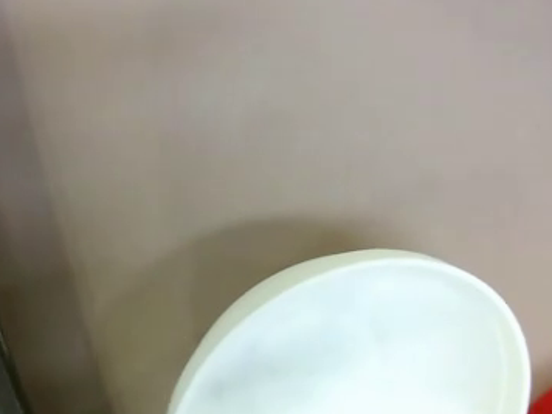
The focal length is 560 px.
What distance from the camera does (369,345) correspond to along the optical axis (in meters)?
0.154

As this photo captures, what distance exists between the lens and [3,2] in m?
0.139

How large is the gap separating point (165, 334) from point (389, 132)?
97mm

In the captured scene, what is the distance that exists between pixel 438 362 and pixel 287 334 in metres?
0.047

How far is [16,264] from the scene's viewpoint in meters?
0.155

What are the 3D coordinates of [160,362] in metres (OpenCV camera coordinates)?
(-0.037, 0.050, 0.174)

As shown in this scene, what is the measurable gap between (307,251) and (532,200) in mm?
93

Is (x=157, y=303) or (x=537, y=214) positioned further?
(x=537, y=214)

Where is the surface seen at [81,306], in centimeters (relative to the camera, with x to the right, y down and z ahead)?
(-5.9, 3.0, 16.3)

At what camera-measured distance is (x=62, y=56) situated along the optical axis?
147 millimetres

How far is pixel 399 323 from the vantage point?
152 mm

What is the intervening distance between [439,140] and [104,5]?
11.4 cm

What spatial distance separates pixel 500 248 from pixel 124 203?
13.6cm

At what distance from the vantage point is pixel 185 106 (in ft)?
0.525

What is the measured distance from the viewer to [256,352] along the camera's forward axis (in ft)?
0.476

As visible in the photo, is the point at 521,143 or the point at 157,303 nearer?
the point at 157,303

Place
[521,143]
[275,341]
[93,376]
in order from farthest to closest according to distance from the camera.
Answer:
[521,143], [93,376], [275,341]

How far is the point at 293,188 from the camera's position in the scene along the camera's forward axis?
0.174 m

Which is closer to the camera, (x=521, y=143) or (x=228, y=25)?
(x=228, y=25)

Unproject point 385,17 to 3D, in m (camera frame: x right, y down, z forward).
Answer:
(0.036, -0.060, 0.171)

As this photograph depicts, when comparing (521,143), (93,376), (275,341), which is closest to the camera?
(275,341)

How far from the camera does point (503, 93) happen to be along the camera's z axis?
0.189m
